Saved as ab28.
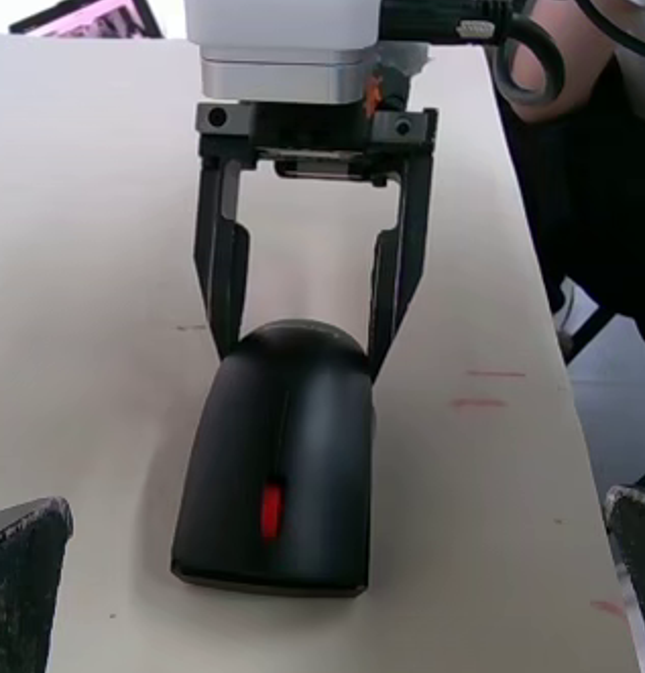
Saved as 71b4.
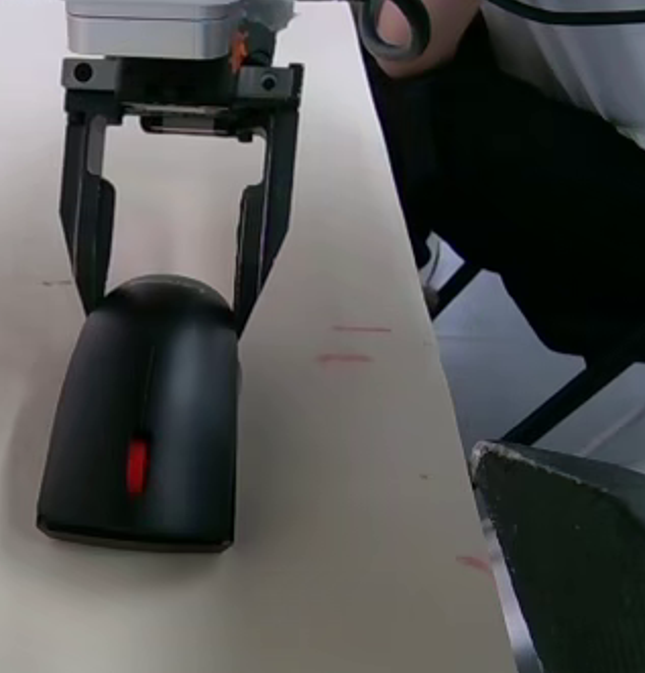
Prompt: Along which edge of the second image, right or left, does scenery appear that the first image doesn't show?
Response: Right

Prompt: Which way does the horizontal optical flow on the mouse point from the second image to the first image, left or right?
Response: Right

